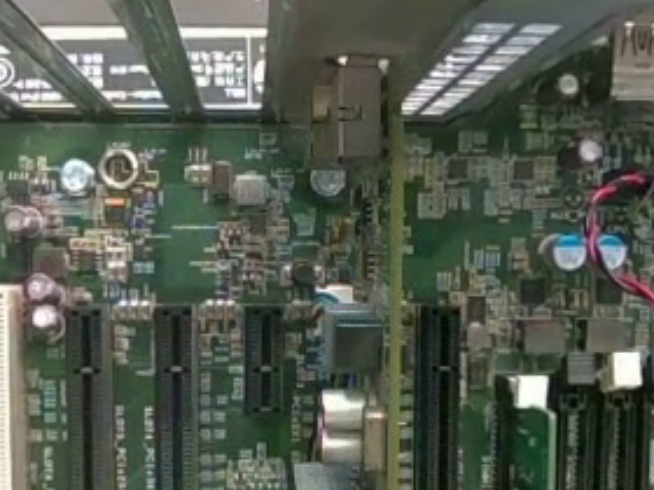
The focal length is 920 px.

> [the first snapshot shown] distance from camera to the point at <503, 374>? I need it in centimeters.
22.1 centimetres
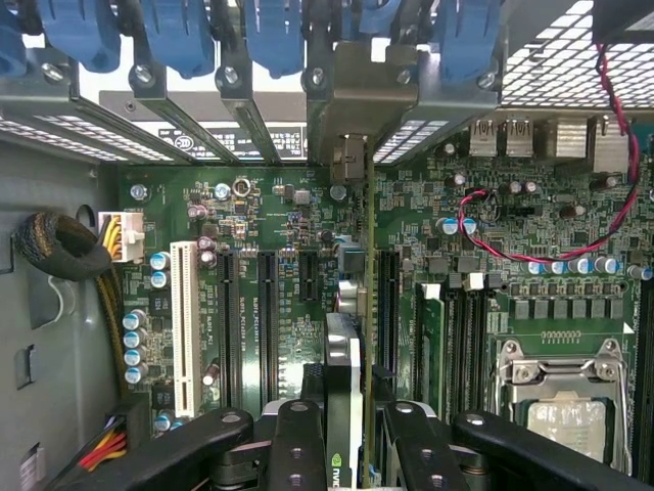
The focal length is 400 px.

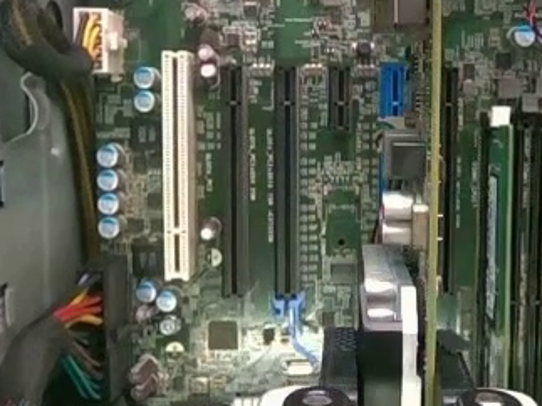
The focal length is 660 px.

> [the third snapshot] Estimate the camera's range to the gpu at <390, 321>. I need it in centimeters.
12.5 centimetres
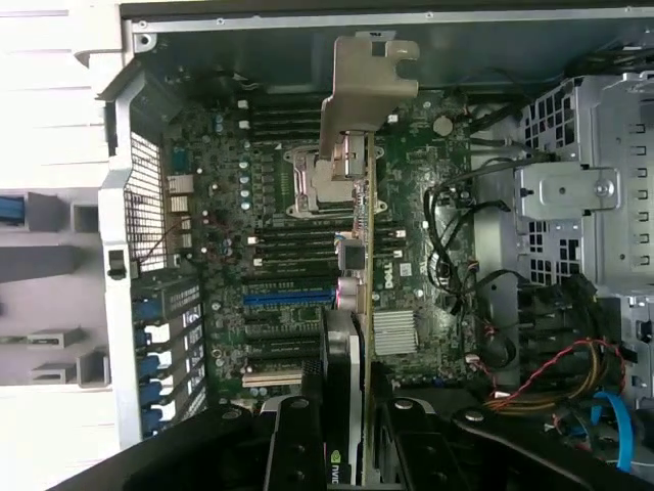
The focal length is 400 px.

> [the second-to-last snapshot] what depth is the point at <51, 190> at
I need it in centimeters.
24.7 centimetres
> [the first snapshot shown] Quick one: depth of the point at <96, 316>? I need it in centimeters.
21.0 centimetres
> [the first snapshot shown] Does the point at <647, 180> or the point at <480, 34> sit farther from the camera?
the point at <647, 180>
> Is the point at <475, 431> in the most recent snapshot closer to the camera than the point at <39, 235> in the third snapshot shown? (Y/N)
Y
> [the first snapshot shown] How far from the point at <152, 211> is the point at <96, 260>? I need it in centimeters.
1.7 centimetres
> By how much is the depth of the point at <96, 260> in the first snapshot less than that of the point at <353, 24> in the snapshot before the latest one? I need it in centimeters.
3.6 centimetres
